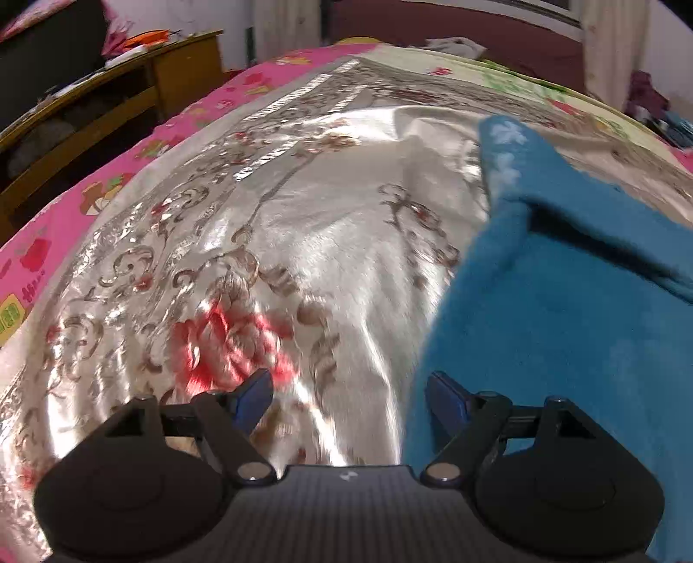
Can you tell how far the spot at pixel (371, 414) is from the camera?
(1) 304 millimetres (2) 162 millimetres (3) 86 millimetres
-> 2
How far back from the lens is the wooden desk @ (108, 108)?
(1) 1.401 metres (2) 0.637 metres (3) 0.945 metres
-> 2
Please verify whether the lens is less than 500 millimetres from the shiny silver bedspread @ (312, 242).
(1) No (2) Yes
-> 2
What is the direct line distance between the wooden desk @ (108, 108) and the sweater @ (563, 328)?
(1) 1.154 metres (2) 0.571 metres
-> 1
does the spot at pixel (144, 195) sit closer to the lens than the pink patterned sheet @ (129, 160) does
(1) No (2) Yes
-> 2
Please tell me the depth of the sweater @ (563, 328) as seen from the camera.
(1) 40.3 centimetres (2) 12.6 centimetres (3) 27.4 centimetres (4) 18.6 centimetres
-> 4
